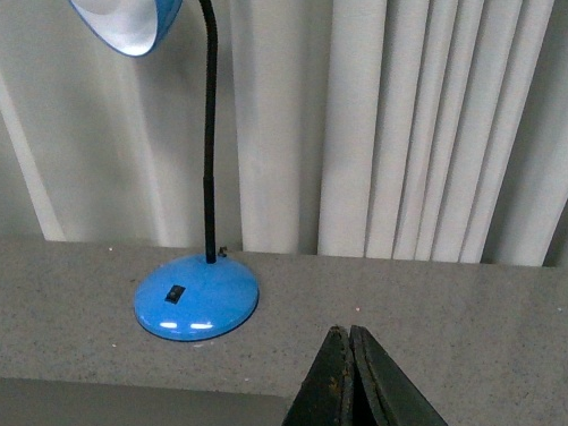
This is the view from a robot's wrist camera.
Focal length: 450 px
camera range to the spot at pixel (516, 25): 17 inches.
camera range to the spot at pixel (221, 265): 21 inches.
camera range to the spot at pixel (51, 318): 20 inches.
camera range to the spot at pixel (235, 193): 23 inches.
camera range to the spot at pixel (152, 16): 14 inches.
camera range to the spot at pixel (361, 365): 3 inches.
